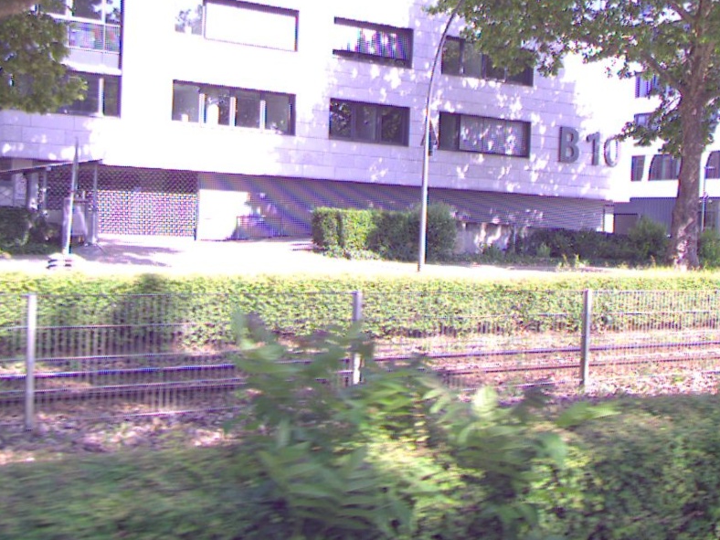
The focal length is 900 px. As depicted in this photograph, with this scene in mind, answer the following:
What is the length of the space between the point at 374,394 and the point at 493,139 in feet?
133

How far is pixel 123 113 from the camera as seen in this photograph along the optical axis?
33074 millimetres

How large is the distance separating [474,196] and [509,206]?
7.01ft

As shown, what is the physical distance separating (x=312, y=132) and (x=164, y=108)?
6338 millimetres

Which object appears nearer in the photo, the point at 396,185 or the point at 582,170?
the point at 396,185

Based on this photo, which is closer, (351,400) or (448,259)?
(351,400)

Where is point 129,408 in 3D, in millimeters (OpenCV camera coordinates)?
(-1761, 1013, 6824)

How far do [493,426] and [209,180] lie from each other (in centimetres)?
2990

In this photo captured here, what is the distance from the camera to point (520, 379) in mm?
8925

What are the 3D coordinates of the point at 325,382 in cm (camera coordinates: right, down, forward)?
(-10, 31, 263)

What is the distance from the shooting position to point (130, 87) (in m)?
33.1

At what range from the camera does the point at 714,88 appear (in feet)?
104

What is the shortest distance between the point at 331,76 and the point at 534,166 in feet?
38.1

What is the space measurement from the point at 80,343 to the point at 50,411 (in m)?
2.84

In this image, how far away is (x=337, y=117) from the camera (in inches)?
1642

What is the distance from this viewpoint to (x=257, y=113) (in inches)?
1424

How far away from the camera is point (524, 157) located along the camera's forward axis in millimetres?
42836

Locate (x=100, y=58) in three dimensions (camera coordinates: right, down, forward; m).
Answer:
(-9.60, -7.52, 32.83)

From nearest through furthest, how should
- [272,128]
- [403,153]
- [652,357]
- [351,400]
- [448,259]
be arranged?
[351,400] < [652,357] < [448,259] < [272,128] < [403,153]

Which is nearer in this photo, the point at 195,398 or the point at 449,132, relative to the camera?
the point at 195,398

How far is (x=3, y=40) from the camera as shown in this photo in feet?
75.1

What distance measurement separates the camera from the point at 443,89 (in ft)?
132

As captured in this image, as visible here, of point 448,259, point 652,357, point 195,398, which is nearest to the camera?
point 195,398
